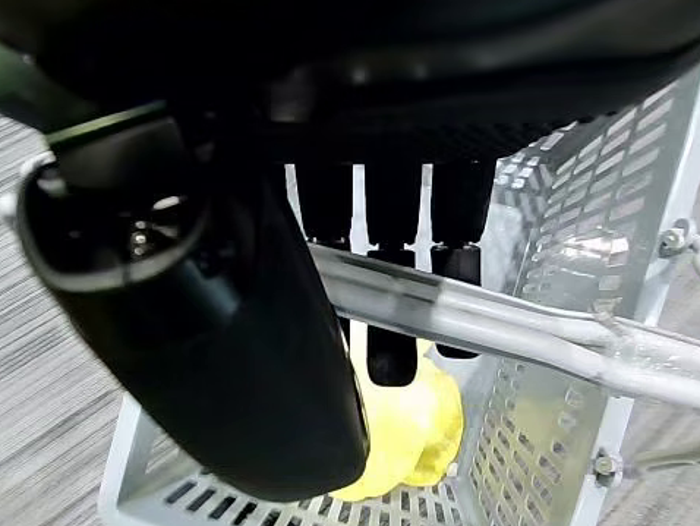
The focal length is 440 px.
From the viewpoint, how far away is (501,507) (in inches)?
10.84

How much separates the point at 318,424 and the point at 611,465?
204 millimetres

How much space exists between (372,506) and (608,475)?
15.7 centimetres

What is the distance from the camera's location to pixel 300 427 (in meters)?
0.078

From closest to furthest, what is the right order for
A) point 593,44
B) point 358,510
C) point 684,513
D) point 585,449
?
1. point 593,44
2. point 585,449
3. point 358,510
4. point 684,513

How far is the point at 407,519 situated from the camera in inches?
11.51

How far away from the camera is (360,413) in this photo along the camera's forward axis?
3.74 inches

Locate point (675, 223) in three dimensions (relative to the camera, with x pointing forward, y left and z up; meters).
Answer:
(0.221, -0.165, 0.020)

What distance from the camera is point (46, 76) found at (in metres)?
0.055

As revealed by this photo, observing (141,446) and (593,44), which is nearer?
(593,44)

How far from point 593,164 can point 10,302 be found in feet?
2.633

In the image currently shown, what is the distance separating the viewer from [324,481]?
94mm

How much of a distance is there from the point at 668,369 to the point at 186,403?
5.63 inches

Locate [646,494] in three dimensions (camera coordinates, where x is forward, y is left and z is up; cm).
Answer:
(53.3, -38.2, -29.8)

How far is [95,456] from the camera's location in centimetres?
57.9

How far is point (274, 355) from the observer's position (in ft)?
0.226

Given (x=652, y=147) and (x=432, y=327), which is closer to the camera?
(x=432, y=327)

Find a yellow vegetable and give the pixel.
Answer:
(401,441)
